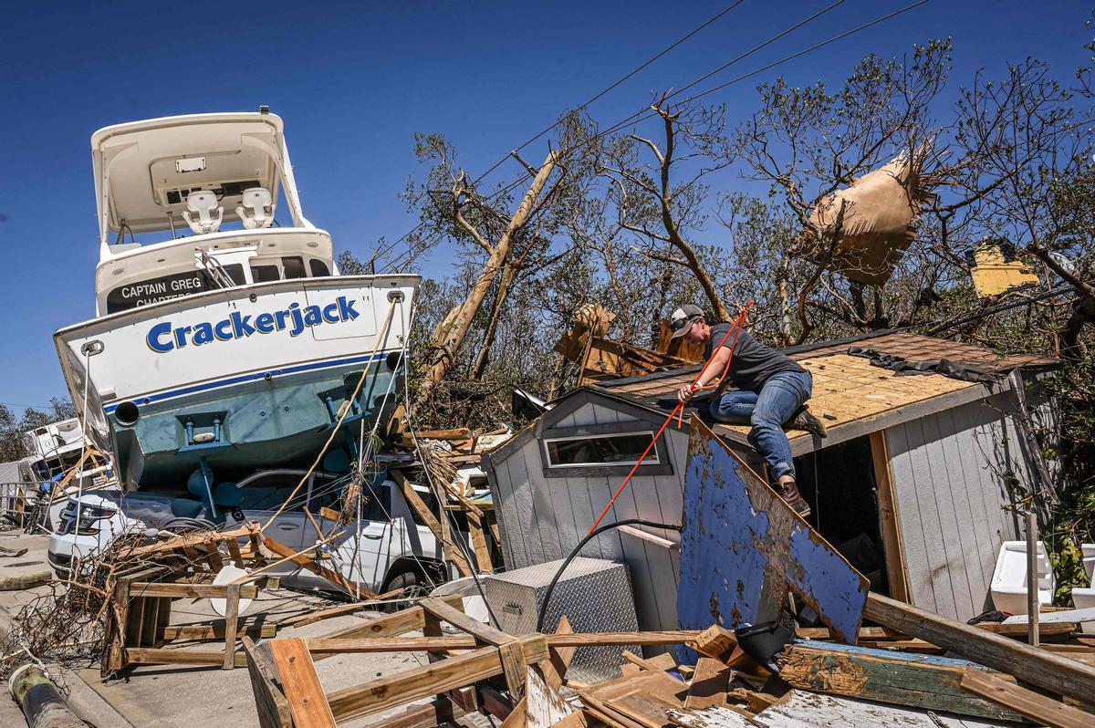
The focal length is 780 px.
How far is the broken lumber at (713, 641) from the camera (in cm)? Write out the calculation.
Opposite edges: (698, 634), (733, 650)
True size: about 19.9 cm
Apparent size = sqrt((733 - 698)^2 + (650 - 634)^2) = 38 px
Depth = focal length * true size / apparent size = 780 * 19.9 / 38 = 408.5 cm
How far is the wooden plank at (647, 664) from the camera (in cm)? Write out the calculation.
Opposite edges: (621, 670), (684, 677)
True size: about 36.8 cm
Apparent size = sqrt((684 - 621)^2 + (677 - 670)^2) = 63 px
Depth = focal length * true size / apparent size = 780 * 36.8 / 63 = 455.6 cm
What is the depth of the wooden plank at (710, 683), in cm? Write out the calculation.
Opposite edges: (713, 658), (700, 709)
True size: about 26.7 cm
Apparent size = sqrt((713 - 700)^2 + (709 - 658)^2) = 53 px
Depth = focal length * true size / apparent size = 780 * 26.7 / 53 = 392.9 cm
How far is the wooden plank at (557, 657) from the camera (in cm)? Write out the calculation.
Opposite edges: (568, 619), (547, 684)
True size: about 34.7 cm
Apparent size = sqrt((568 - 547)^2 + (684 - 619)^2) = 68 px
Depth = focal length * true size / apparent size = 780 * 34.7 / 68 = 398.0 cm
